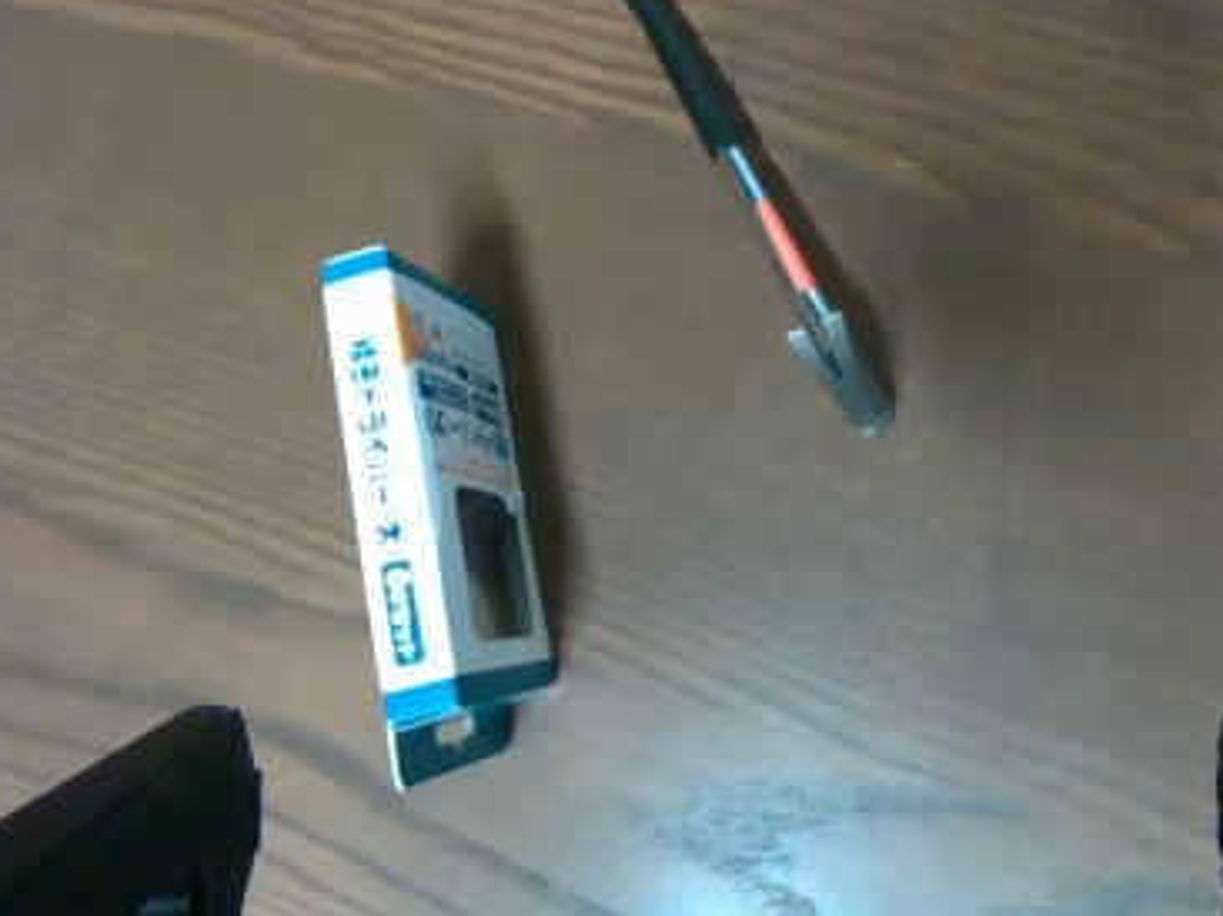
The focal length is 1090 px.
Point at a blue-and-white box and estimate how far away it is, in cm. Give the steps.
Position in the image: (416, 366)
Edges: (397, 257), (481, 758)
Span in the image = √((481 − 397)² + (758 − 257)²) = 508 px
Actual span ≈ 15.4 cm
Distance from the camera = focal length × actual span / span in the image = 1090 × 15.4 / 508 = 33.0 cm
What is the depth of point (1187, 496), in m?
0.338
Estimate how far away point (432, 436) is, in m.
0.309
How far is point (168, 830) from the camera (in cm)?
8.1
